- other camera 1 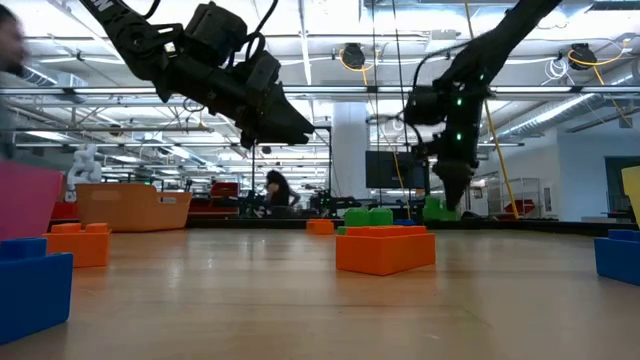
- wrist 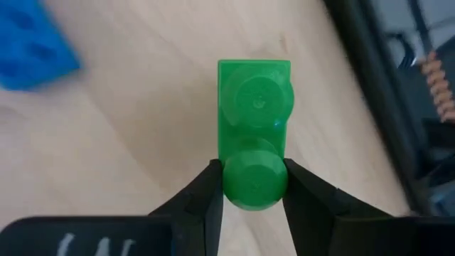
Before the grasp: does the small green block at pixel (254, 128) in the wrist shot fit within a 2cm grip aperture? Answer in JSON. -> {"answer": false}
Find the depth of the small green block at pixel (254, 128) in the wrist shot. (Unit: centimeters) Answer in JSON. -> {"answer_cm": 9.7}
